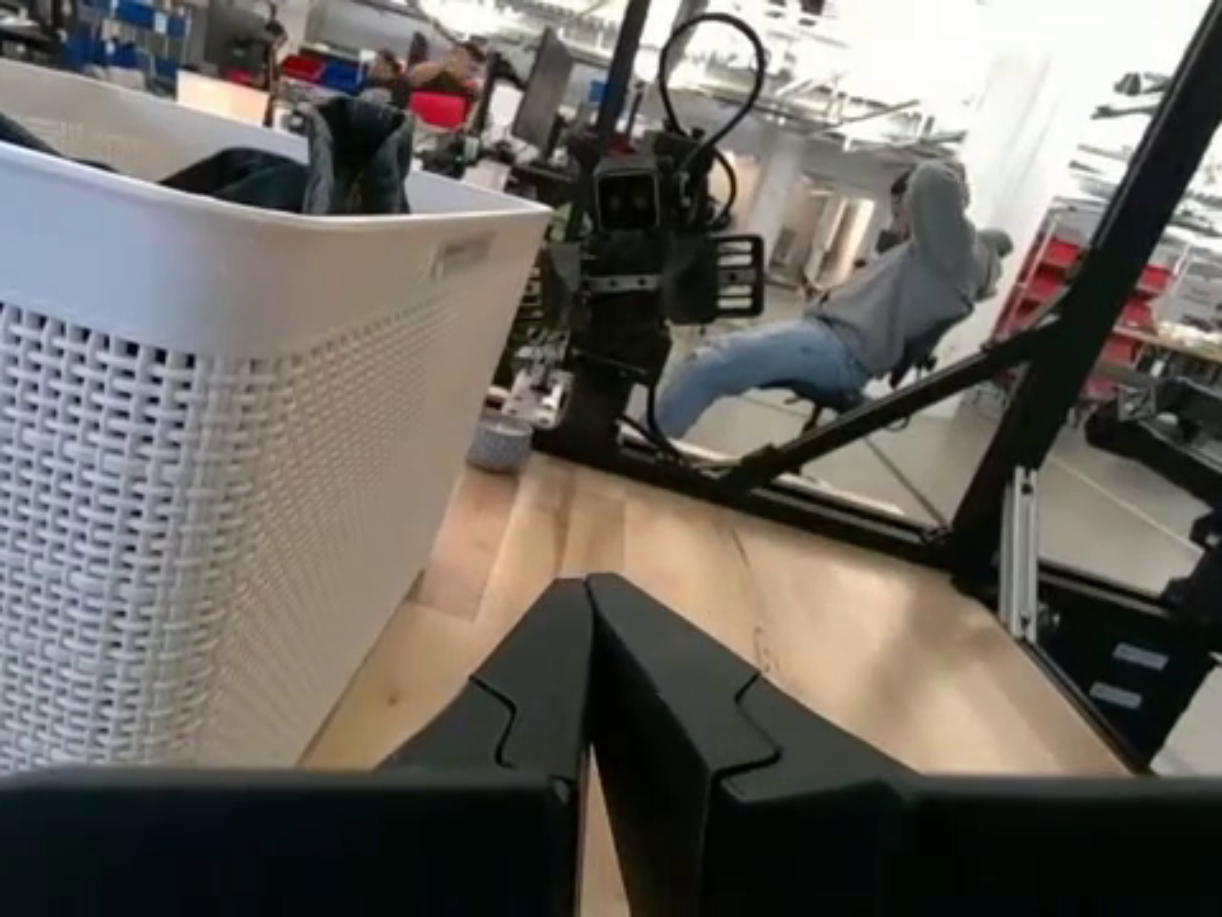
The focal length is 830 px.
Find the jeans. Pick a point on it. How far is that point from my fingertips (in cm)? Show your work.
Where the fingertips would meet: pixel (589, 610), depth ≈ 11.0 cm
Jeans: pixel (775, 355), depth ≈ 73.8 cm
Ahead = object depth − fingertip depth = 73.8 − 11.0 = 62.8 cm
Right of the fingertips ≈ 22.5 cm
Down from the fingertips ≈ -11.9 cm
Distance = √(ahead² + right² + down²) = √(62.8² + 22.5² + (-11.9)²) = 67.8 cm
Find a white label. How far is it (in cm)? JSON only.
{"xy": [1144, 658], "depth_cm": 72.9}
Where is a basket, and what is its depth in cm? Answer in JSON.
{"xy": [85, 393], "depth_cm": 14.7}
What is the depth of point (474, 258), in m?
0.274
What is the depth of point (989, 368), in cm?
68.3
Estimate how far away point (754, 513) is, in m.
0.756
